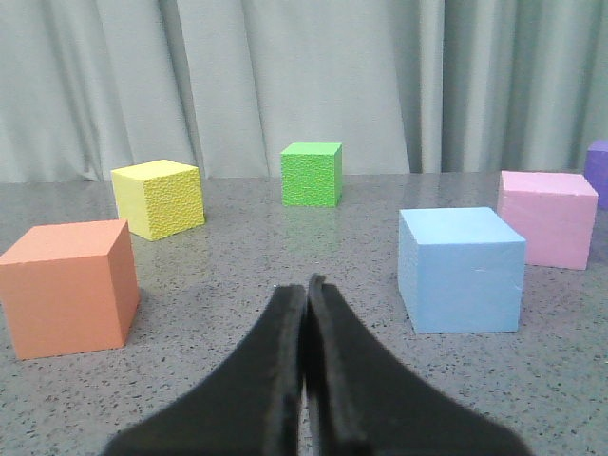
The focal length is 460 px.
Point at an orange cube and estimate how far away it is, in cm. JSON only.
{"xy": [68, 280], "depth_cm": 26.6}
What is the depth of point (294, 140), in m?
0.642
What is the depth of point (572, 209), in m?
0.345
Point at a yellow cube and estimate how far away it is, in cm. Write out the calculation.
Pixel: (159, 194)
Endpoints: (118, 207), (201, 191)
Size in pixels = sqrt((201 - 118)**2 + (207 - 191)**2) = 85 px
True size ~ 8.3 cm
Distance = focal length * true size / size in pixels = 460 * 8.3 / 85 = 44.9 cm
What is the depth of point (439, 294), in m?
0.278
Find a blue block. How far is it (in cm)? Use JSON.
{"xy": [461, 256], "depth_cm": 27.0}
